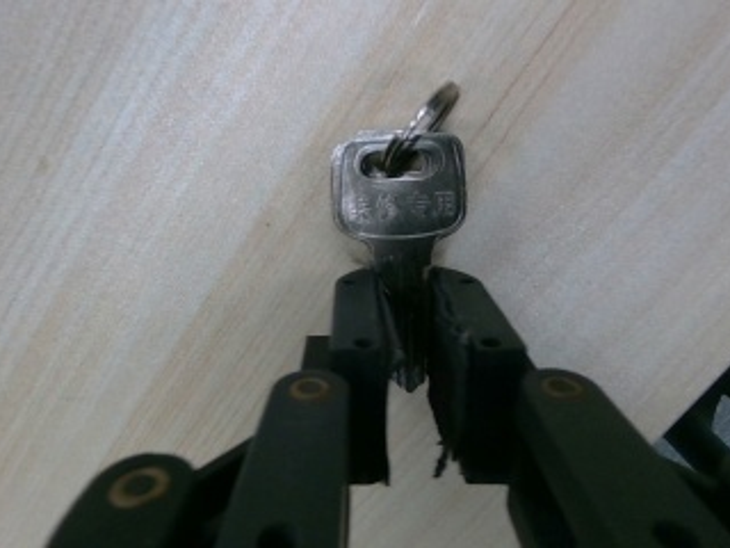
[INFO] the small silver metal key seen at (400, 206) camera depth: 8.7 cm
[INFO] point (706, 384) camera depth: 11.9 cm
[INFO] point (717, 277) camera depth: 11.2 cm
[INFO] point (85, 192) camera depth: 10.4 cm
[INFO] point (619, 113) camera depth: 10.2 cm
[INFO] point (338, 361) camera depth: 7.2 cm
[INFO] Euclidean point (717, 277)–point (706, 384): 2.7 cm
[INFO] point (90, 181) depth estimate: 10.4 cm
